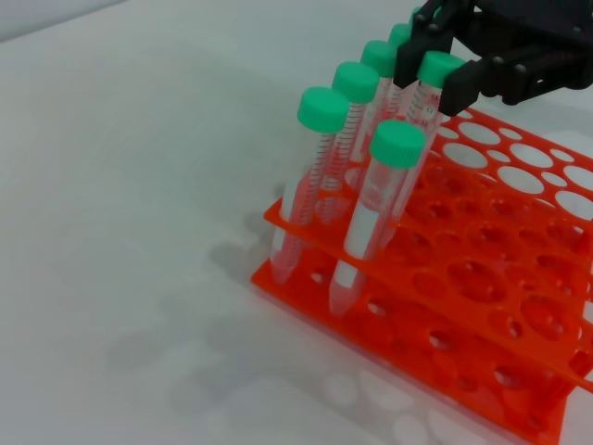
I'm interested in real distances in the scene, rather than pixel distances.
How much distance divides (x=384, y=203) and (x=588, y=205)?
26.1 cm

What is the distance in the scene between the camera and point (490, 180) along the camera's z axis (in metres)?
0.362

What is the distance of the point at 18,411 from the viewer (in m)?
0.230

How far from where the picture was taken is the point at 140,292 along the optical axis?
0.287 m

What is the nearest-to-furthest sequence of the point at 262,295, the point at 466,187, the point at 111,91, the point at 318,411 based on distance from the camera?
the point at 318,411
the point at 262,295
the point at 466,187
the point at 111,91

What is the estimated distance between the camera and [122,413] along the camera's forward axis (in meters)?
0.238

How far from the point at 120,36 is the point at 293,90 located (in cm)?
15.6

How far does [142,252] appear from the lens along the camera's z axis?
308mm

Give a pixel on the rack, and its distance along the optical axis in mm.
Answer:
[482,306], 251 mm

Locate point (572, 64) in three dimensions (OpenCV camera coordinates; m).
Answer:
(0.124, -0.071, 0.251)

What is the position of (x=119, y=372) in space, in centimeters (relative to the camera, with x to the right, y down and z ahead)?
(-7.6, 6.5, 25.2)

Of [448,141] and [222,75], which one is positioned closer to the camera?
[448,141]

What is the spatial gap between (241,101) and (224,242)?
0.163m

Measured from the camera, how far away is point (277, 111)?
1.472 ft

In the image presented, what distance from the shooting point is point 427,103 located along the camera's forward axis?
0.888 ft

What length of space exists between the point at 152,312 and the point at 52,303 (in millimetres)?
47

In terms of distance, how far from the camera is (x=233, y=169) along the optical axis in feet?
1.247

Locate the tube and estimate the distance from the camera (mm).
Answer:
[419, 111], 277 mm

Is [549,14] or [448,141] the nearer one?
[549,14]
